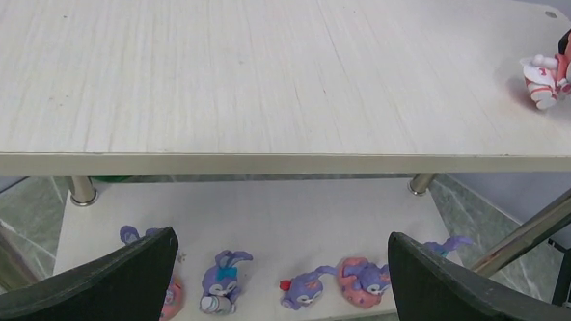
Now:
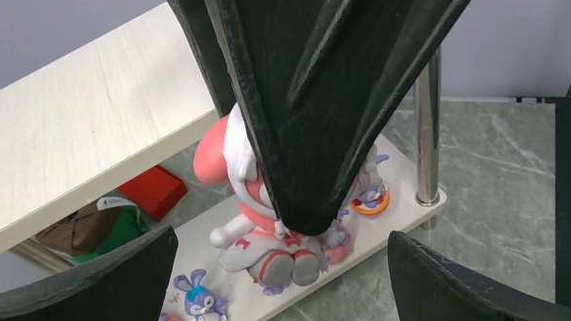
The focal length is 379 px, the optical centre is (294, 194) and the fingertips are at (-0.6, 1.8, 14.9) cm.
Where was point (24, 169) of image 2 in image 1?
[230, 84]
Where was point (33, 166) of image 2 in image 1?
[242, 86]
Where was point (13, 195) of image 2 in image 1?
[218, 111]
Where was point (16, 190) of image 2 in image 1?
[222, 107]
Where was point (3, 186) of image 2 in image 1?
[199, 90]
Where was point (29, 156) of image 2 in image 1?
[234, 70]
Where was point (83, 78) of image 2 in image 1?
[296, 6]
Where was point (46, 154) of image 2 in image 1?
[260, 80]
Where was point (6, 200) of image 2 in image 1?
[207, 112]
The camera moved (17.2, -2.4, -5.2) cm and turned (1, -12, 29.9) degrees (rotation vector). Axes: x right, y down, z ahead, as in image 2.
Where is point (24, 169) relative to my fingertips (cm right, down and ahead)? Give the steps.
Match in image 1: (230, 84)
Lens distortion: small
Corrected for the turn = (230, 84) rotated by (-1, 12, -29.9) degrees = (264, 119)
Parallax in x = 264 - 24 = 240 px
Pixels from centre = 264 - 294 = -30 px
Depth = (focal length * move right - pixels from centre * move ahead) / parallax = (379 * 17.2 - (-30) * (-5.2)) / 240 = (6518.8 - 156) / 240 = 6362.8 / 240 = 26.5 cm
Right of the camera: about -19.2 cm
Down from the camera: about -1.8 cm
Offset = (right, down, depth) - fingertips = (-19.2, -1.8, 26.5) - (-0.6, 1.8, 14.9) = (-18.6, -3.6, 11.6) cm
Between the fingers? no
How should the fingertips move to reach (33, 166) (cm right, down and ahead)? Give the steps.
Match in image 1: (242, 86)
Lens distortion: small
Corrected for the turn = (242, 86) rotated by (-1, 12, -29.9) degrees = (274, 114)
Parallax in x = 274 - 33 = 241 px
Pixels from centre = 274 - 294 = -20 px
Depth = (focal length * move right - pixels from centre * move ahead) / parallax = (379 * 17.2 - (-20) * (-5.2)) / 241 = (6518.8 - 104) / 241 = 6414.8 / 241 = 26.6 cm
Right of the camera: about -18.6 cm
Down from the camera: about -2.0 cm
Offset = (right, down, depth) - fingertips = (-18.6, -2.0, 26.6) - (-0.6, 1.8, 14.9) = (-18.0, -3.8, 11.7) cm
Between the fingers? no
